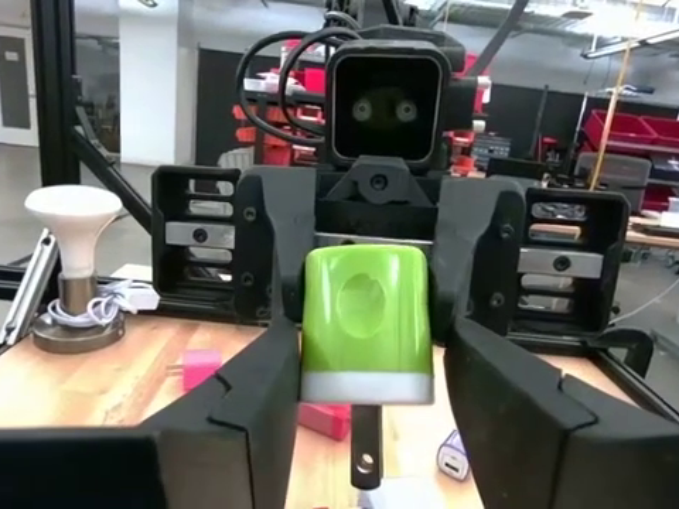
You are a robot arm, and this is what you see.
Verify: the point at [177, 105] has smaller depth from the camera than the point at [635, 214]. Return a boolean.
false
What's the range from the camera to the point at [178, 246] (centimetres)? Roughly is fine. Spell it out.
nineteen centimetres
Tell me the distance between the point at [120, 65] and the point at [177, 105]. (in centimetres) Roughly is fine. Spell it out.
seventy centimetres
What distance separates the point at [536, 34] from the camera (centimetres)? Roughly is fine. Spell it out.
four hundred sixty-five centimetres
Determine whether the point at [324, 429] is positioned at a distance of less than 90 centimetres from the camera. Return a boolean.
true
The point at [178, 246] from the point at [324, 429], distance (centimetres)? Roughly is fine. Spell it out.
twenty-eight centimetres
